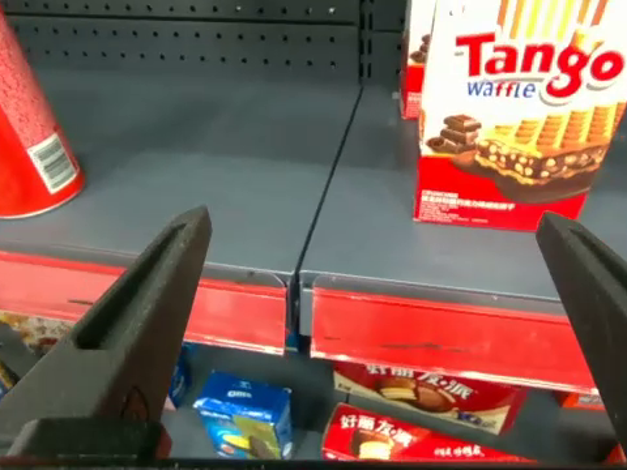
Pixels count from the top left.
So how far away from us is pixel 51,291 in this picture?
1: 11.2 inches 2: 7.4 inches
1
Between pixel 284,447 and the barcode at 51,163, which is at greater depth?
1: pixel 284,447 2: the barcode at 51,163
1
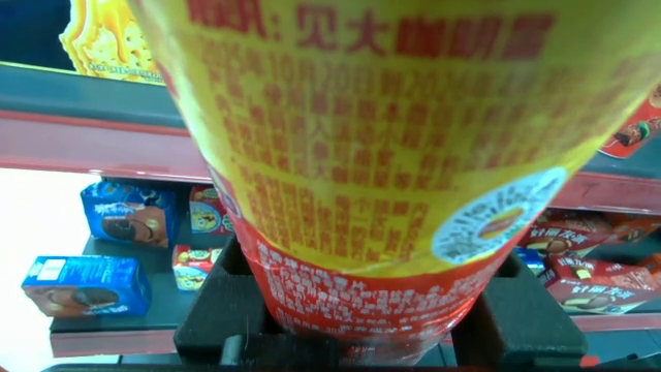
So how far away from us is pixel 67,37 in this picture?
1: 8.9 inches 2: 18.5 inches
1
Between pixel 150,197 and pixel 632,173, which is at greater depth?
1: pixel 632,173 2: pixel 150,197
2
